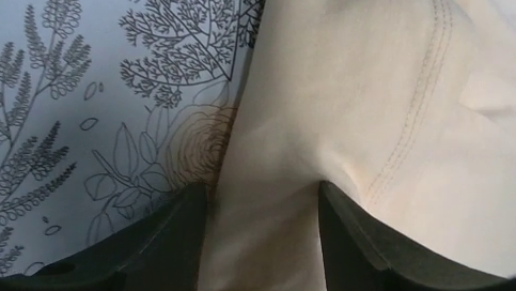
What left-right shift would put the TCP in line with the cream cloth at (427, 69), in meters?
right 0.060 meters
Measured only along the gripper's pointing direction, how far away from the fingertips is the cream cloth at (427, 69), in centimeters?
3.4 centimeters
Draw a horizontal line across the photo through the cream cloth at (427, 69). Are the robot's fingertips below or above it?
below
